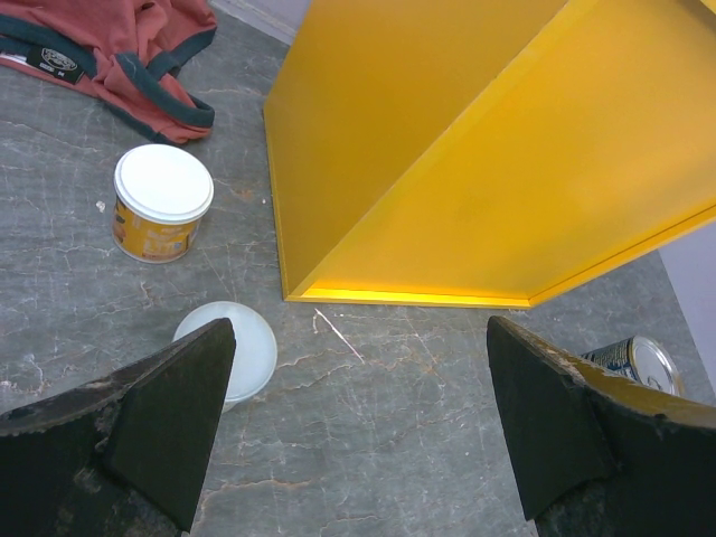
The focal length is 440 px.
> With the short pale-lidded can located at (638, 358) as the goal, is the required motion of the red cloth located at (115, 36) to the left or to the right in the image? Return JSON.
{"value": "right"}
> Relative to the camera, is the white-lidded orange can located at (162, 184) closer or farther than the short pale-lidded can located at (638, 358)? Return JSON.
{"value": "closer"}
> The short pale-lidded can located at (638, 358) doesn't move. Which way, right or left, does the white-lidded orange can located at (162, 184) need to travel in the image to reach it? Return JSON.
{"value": "right"}
